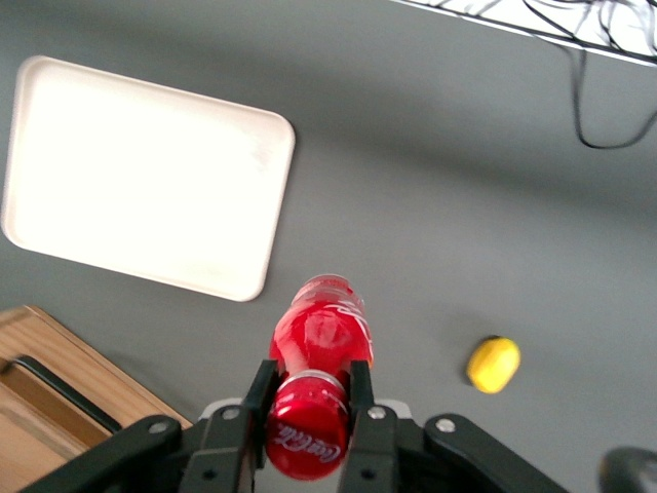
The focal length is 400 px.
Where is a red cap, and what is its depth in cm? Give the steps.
Position in the image: (309, 416)
Edge pixels: (267, 425), (348, 425)
Apparent size = 348 - 267 = 81 px
Real size ≈ 2.4 cm
Depth = focal length * real size / apparent size = 400 * 2.4 / 81 = 11.9 cm
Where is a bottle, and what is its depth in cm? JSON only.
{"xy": [322, 333], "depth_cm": 16.3}
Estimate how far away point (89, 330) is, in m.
0.591
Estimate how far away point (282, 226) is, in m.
0.562
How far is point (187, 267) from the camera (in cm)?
57.2
